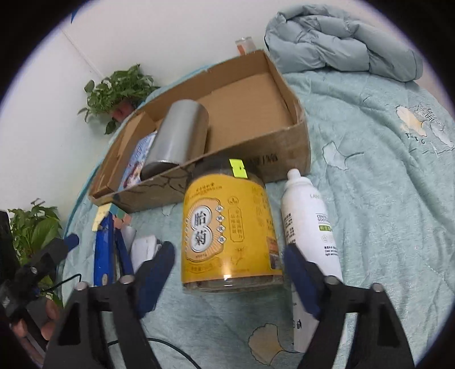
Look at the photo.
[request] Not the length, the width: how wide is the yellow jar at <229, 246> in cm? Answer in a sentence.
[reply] I'd say 7.1 centimetres.
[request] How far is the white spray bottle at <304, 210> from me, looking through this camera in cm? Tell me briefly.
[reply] Close to 14.1 centimetres.
